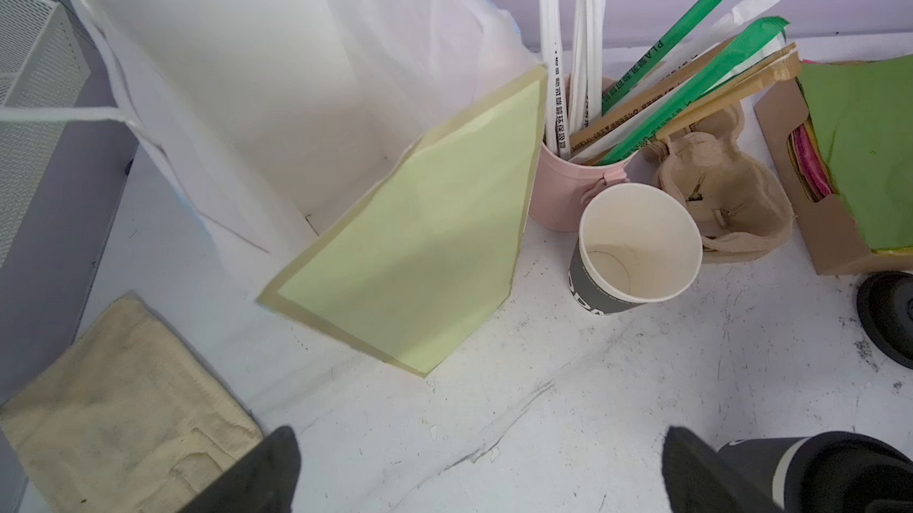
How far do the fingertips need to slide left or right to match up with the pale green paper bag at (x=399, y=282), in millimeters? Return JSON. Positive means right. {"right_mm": -34}
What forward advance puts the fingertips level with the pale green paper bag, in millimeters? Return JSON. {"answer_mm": 67}
